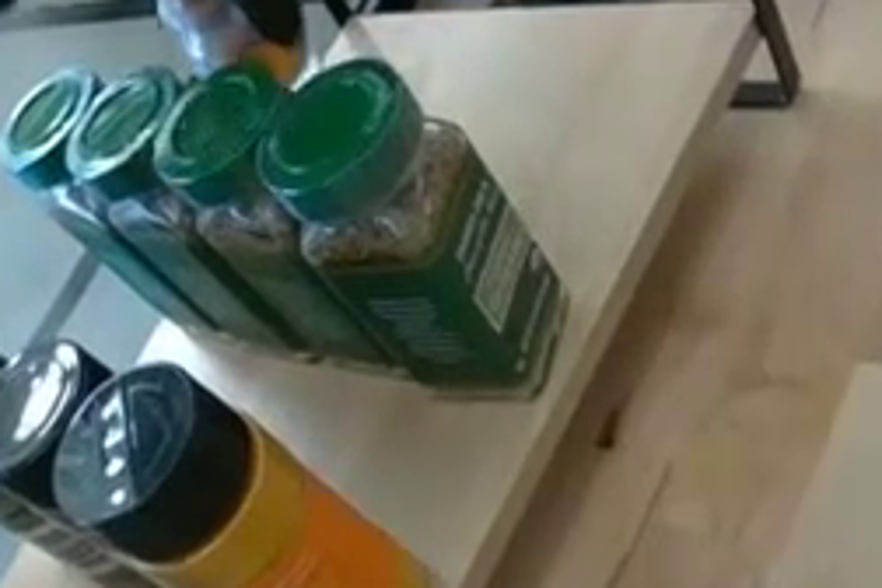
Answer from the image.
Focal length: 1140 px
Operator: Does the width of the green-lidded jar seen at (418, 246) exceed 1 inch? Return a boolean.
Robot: true
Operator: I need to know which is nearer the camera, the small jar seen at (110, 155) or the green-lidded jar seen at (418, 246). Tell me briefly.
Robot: The green-lidded jar.
